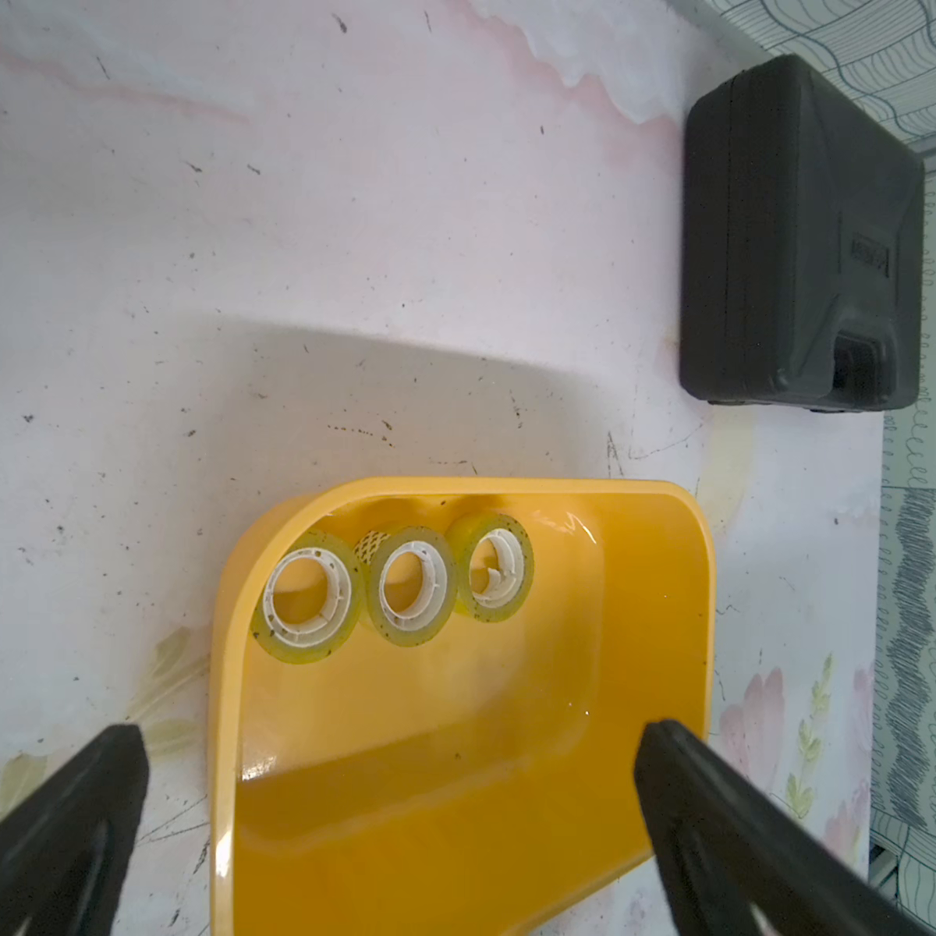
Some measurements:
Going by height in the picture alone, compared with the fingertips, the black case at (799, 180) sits higher.
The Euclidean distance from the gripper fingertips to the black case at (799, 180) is 37.4 cm.
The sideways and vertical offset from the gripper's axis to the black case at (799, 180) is 23.7 cm right and 8.4 cm up.
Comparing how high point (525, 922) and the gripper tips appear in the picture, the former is lower.
